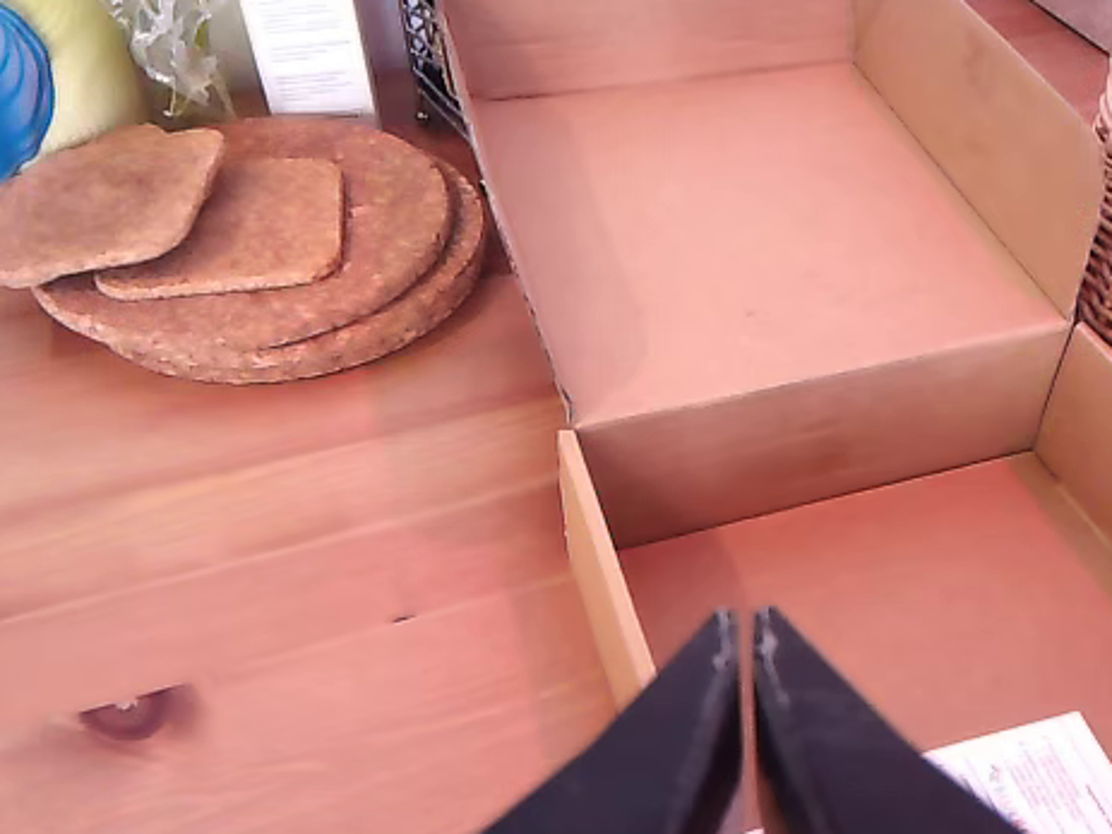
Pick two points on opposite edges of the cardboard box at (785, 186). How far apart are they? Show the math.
Physical span ≈ 21.1 cm
Endpoints: (511, 254), (1075, 115)
Span in pixels = √((1075 - 511)² + (254 - 115)²) = 581 px
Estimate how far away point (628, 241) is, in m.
0.42
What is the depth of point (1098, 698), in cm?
35.9
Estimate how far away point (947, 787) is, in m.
0.09
